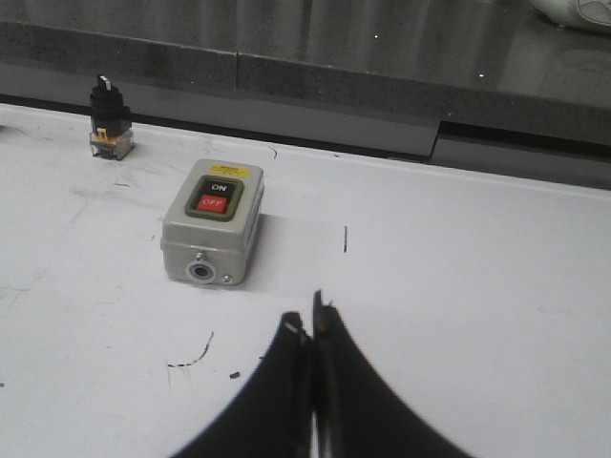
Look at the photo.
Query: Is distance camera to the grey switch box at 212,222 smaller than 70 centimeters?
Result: yes
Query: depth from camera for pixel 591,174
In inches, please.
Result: about 20.5 inches
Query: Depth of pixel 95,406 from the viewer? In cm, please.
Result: about 24.7 centimeters
